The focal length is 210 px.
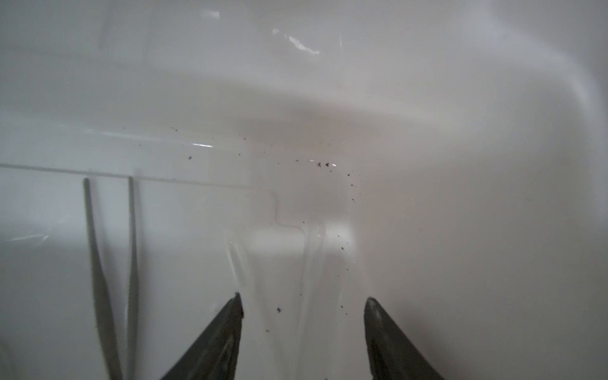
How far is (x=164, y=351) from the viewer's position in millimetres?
121

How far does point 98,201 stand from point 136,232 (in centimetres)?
2.4

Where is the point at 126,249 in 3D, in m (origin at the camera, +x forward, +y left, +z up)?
(0.115, 0.096, -0.031)

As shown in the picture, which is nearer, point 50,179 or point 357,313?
point 50,179

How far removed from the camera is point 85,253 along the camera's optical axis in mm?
112

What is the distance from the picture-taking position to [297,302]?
5.40 inches

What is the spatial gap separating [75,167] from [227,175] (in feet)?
0.244

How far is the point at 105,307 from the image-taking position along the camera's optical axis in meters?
0.114

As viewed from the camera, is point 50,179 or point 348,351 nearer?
point 50,179

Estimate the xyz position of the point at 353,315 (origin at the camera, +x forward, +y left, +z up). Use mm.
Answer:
(147, -35, -81)

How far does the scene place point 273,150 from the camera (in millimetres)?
130

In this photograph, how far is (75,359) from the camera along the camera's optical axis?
0.368ft

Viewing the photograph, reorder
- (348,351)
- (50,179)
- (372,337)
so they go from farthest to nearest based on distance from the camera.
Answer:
(348,351) → (50,179) → (372,337)

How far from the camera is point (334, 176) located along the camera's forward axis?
0.455ft

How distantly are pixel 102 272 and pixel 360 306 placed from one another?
15.4 cm

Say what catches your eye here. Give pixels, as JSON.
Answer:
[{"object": "tub", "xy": [427, 98]}]

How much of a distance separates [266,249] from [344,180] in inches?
2.54

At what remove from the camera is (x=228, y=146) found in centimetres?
12.3
